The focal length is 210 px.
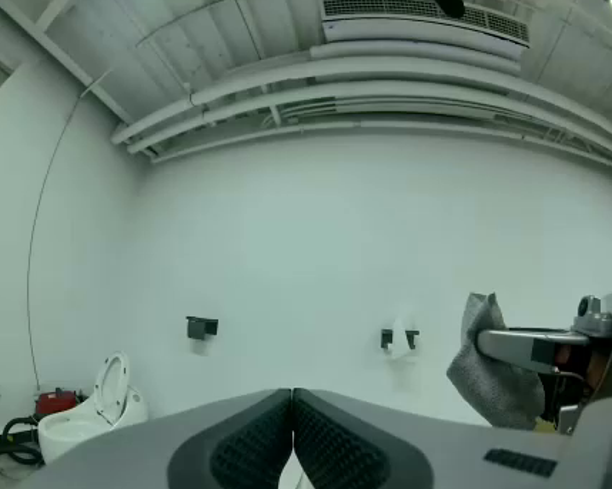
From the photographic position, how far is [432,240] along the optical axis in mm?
1294

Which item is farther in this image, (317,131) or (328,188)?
(317,131)

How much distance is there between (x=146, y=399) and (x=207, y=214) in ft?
5.317

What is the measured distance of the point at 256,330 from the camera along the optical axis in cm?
126.9

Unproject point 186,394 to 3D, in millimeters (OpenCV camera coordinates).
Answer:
(-869, 1047, 1169)

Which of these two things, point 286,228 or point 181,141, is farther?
point 181,141

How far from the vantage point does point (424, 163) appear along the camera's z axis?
1515 mm

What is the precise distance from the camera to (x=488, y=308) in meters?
0.182

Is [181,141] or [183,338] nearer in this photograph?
[183,338]

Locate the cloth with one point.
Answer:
(490,377)

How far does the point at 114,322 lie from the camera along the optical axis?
148.2 cm

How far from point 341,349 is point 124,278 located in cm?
200.4

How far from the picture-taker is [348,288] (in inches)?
50.09

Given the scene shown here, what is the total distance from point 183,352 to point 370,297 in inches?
53.71

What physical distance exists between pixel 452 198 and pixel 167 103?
2.563 m

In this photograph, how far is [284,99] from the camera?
1.506m

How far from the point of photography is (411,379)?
101.2 centimetres

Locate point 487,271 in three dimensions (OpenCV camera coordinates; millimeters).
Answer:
(1171, 126, 1163)
